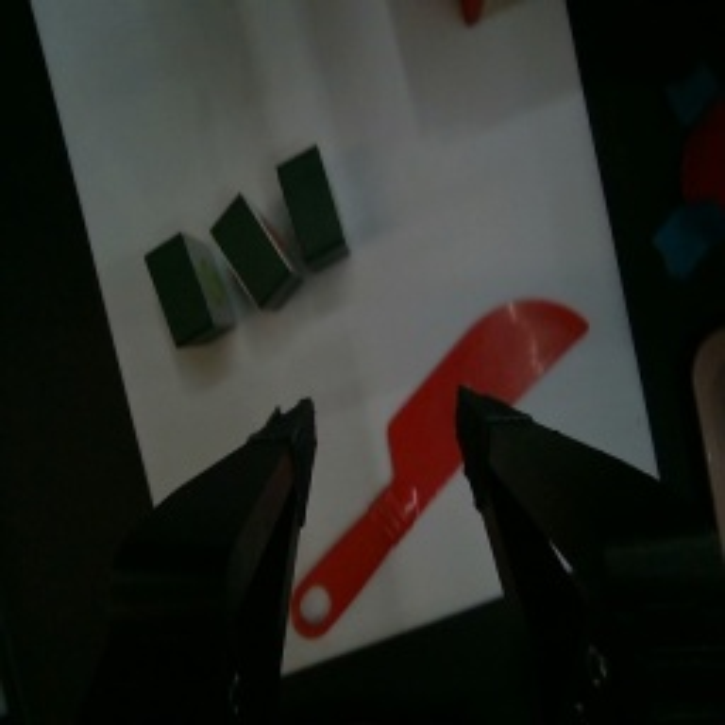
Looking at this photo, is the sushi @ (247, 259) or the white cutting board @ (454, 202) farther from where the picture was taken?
The white cutting board.
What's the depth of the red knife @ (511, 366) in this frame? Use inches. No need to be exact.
It's about 9in away.
